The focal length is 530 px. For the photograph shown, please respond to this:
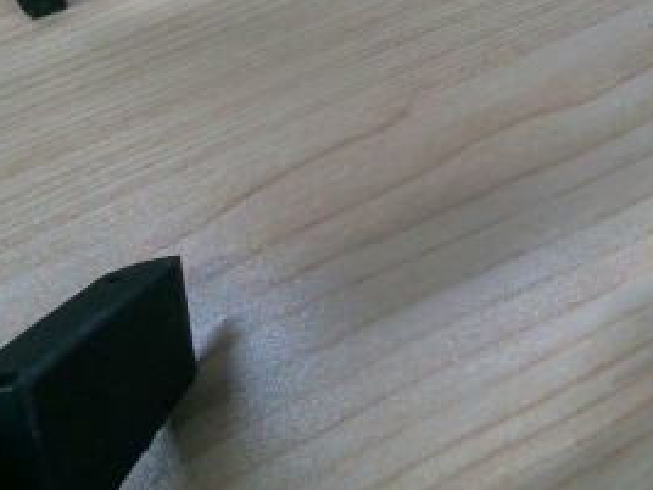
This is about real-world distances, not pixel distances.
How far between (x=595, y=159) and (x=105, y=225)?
14.7cm

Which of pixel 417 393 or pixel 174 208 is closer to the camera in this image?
pixel 417 393

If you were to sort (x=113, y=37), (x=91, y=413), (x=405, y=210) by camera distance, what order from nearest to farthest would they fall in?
(x=91, y=413) → (x=405, y=210) → (x=113, y=37)

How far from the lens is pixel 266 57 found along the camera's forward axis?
0.605 feet

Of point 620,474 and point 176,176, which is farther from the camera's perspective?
point 176,176

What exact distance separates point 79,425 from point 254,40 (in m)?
0.150

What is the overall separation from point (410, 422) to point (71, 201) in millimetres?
117

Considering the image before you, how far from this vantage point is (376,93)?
0.174 m

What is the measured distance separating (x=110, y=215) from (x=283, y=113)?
0.198ft

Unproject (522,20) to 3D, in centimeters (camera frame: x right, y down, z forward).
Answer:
(7.1, -8.1, 18.4)

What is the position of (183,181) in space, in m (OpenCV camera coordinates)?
(-0.042, -0.019, 0.165)

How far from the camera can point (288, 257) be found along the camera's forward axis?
0.488 feet

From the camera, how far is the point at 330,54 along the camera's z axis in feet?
0.600

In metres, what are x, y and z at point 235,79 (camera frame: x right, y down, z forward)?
(-0.030, -0.055, 0.181)

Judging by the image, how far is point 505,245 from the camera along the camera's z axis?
144 millimetres

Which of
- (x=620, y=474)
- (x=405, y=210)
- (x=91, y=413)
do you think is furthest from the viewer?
(x=405, y=210)

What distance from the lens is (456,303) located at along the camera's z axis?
136 mm

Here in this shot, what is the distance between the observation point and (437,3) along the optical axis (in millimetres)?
191

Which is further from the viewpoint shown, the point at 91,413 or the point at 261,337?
the point at 261,337

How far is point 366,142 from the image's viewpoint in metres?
0.165

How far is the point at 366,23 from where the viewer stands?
188 millimetres

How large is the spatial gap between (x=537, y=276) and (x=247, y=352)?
0.078 metres

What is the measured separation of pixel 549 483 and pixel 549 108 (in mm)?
113
